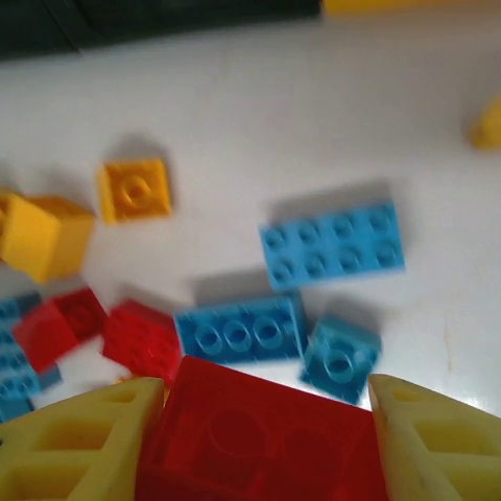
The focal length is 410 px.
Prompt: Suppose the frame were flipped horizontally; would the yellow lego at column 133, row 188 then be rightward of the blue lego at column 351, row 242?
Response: Yes.

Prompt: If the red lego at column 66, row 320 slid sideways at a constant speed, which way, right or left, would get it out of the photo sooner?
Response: Left.

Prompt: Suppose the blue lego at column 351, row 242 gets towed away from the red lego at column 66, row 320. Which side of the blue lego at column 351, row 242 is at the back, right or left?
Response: Left.

